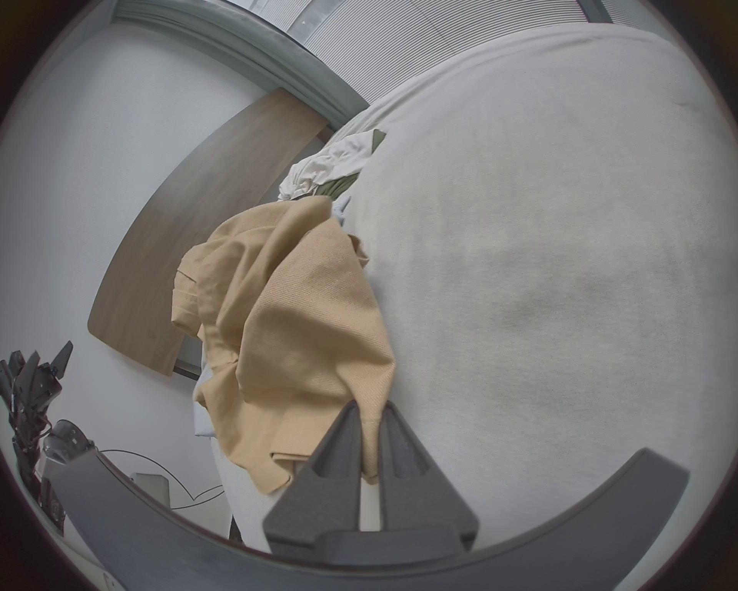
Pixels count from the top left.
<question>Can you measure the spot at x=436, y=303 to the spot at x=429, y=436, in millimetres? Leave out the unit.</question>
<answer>61</answer>
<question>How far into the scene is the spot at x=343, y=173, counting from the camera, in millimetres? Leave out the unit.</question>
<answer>294</answer>
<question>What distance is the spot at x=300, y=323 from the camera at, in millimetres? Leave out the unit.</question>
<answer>81</answer>
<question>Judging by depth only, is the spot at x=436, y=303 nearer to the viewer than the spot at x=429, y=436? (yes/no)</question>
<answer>No.</answer>
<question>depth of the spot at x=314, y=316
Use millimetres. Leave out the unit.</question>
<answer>78</answer>
